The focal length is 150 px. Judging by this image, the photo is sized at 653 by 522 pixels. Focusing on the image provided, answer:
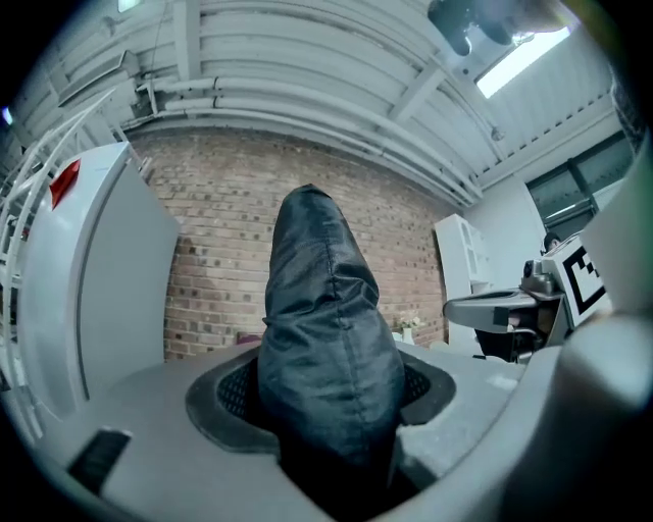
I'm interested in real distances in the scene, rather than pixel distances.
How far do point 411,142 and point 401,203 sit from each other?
24.14 inches

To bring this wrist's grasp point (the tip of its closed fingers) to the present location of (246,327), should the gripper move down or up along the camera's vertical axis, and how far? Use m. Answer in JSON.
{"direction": "down", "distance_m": 0.297}

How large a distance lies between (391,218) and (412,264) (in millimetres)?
455

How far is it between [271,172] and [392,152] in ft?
4.00

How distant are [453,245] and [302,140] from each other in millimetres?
1744

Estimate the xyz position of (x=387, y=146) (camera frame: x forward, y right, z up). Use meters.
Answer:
(1.216, 0.603, 1.123)

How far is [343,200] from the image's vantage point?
1.16 m

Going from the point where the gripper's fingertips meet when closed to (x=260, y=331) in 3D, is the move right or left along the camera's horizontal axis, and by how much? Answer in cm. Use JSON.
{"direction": "left", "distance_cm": 35.3}

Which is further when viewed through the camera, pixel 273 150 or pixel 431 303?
pixel 431 303

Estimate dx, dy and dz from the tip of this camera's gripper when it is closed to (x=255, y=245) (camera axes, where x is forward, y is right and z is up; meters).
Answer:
(0.755, -0.414, 0.158)

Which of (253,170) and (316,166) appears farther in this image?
(316,166)

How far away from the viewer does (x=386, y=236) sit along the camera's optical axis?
122.6cm

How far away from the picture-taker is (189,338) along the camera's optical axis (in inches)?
24.33

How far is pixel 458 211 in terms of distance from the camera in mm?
1999

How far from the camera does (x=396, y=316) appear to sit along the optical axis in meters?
1.08

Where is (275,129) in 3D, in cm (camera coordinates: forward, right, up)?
(112.4, -44.4, 122.3)

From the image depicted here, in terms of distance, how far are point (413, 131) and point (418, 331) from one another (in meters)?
2.11

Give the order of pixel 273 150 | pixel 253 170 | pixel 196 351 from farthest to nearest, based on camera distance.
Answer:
pixel 273 150 → pixel 253 170 → pixel 196 351

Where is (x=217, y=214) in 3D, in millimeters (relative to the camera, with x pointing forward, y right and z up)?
(824, -659, 299)

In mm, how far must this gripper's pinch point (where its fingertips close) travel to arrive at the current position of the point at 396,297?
1167

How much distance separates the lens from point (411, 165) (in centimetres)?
143.7

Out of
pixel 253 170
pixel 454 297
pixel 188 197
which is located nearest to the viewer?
pixel 188 197

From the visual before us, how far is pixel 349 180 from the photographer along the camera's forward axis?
124.7 centimetres

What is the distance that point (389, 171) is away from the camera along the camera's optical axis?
1509 mm

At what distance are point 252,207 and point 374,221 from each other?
36.78 inches

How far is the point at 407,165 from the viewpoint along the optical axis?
1410 mm

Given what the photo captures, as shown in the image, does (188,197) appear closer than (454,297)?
Yes
